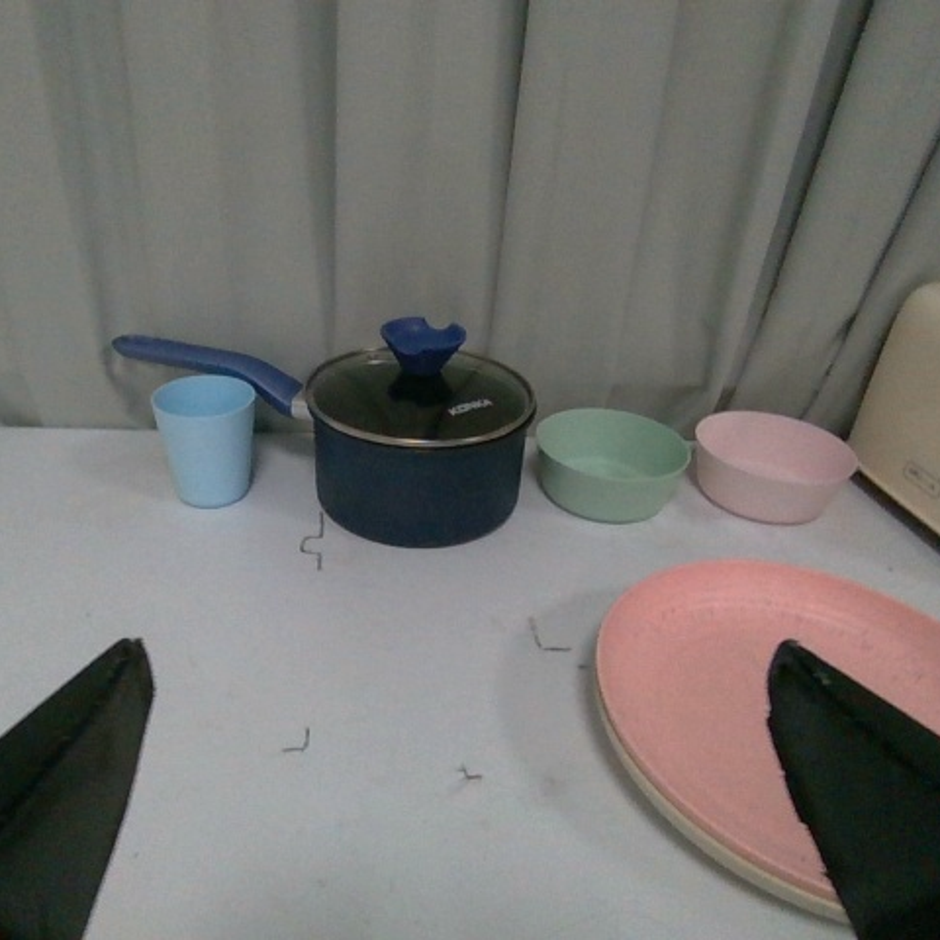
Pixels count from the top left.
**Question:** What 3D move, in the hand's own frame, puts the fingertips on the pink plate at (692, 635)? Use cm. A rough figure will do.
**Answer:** 18 cm right; 24 cm down; 28 cm forward

